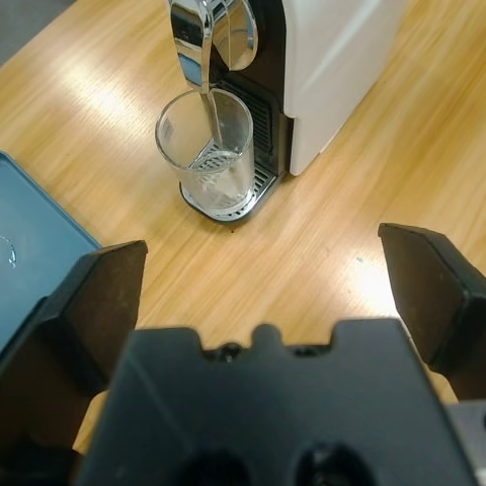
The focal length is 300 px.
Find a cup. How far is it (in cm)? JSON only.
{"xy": [204, 131], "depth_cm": 27.0}
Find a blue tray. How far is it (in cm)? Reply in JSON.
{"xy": [6, 243], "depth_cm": 31.8}
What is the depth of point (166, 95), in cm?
36.3
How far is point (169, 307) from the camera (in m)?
0.298
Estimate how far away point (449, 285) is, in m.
0.081
